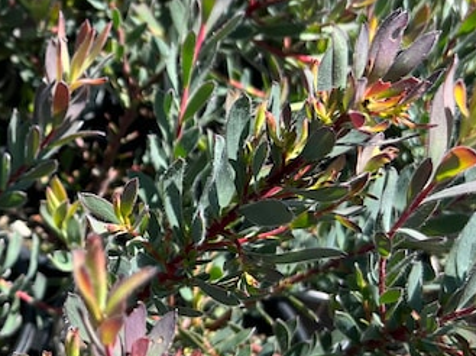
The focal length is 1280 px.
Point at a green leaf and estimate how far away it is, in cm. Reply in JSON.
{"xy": [334, 62], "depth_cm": 45.4}
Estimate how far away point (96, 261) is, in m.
0.386
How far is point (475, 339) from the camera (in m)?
0.468
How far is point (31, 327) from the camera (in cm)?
64.9
